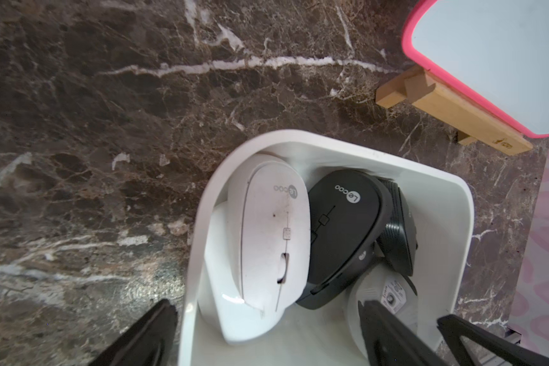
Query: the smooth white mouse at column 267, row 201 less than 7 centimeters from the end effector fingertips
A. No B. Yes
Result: B
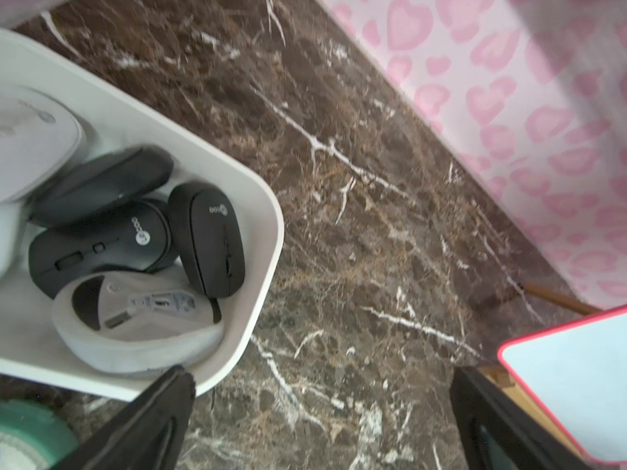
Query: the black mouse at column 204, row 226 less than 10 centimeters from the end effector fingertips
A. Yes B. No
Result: B
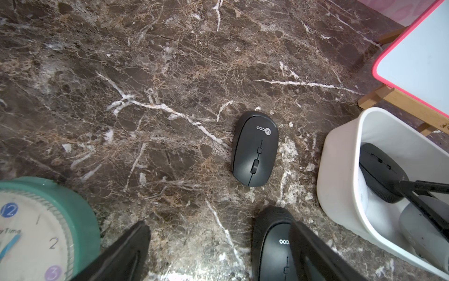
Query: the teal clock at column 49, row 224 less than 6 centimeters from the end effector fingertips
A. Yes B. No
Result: B
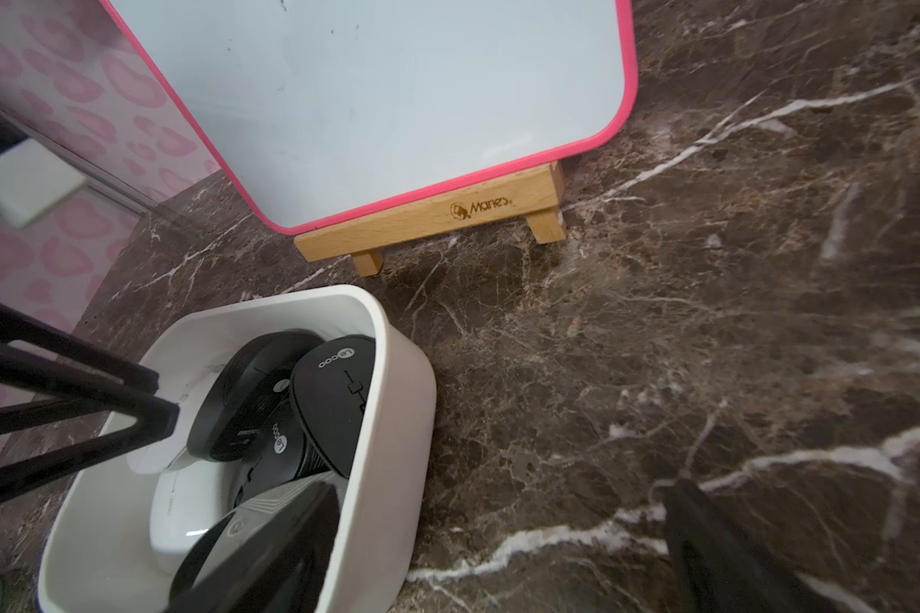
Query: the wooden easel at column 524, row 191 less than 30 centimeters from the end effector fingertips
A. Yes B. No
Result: A
